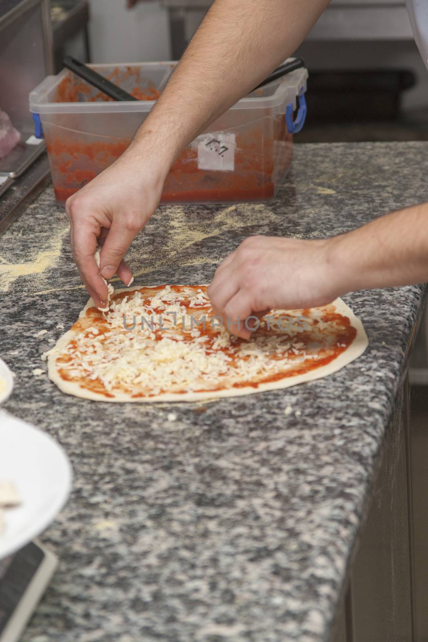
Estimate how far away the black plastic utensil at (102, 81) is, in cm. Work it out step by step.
Opposite edges: (65, 57), (131, 101)
Real size ~ 10.0 cm
Size in the image = sqrt((131 - 65)**2 + (101 - 57)**2) = 79 px
Focal length ~ 1800 px
Distance = focal length * real size / size in the image = 1800 * 10.0 / 79 = 227.8 cm
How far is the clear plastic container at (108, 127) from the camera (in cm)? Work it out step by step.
Opposite edges: (31, 116), (306, 116)
Real size ~ 34.5 cm
Size in the image = 306 - 31 = 275 px
Distance = focal length * real size / size in the image = 1800 * 34.5 / 275 = 225.8 cm
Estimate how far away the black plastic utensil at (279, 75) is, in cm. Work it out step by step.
Opposite edges: (254, 88), (304, 63)
Real size ~ 7.1 cm
Size in the image = sqrt((304 - 254)**2 + (88 - 63)**2) = 56 px
Distance = focal length * real size / size in the image = 1800 * 7.1 / 56 = 228.2 cm
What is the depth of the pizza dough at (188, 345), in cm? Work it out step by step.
Opposite edges: (51, 349), (367, 347)
Real size ~ 33.6 cm
Size in the image = sqrt((367 - 51)**2 + (349 - 347)**2) = 316 px
Distance = focal length * real size / size in the image = 1800 * 33.6 / 316 = 191.4 cm
